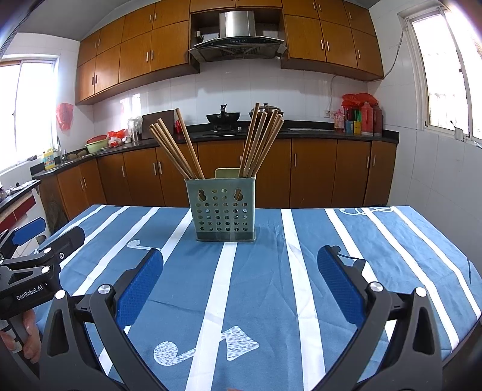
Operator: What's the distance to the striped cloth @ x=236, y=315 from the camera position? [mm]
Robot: 220 mm
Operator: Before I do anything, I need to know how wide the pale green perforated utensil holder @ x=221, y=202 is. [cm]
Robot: 12.6 cm
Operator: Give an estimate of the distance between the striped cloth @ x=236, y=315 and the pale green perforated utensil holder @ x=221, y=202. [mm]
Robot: 204 mm
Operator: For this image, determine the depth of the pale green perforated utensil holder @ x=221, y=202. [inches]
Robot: 13.8 in
